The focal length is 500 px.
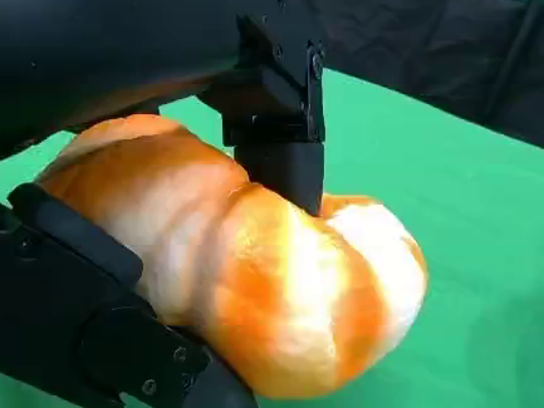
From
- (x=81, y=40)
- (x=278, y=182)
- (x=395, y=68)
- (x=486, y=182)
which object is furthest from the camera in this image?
(x=395, y=68)

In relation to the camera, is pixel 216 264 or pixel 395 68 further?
pixel 395 68

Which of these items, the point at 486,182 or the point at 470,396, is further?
the point at 486,182

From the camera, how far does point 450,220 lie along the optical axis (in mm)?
314

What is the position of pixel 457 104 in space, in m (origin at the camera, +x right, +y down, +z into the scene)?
(0.325, -0.175, 0.882)

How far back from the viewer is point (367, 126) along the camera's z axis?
441mm

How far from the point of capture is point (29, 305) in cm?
7.8

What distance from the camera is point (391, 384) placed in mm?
190

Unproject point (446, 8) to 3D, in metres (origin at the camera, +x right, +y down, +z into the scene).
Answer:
(0.288, -0.326, 0.830)

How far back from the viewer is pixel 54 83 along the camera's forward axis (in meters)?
0.062

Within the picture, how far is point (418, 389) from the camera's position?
190 millimetres

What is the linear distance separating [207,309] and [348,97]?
1.439ft

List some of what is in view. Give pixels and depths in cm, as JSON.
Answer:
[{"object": "bread", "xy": [256, 266], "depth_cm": 10.0}]

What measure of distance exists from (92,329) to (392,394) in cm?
13.7

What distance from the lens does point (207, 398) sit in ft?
0.315

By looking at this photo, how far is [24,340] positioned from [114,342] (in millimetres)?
15

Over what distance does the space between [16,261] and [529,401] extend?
0.197 m

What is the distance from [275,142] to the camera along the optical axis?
13.0 cm
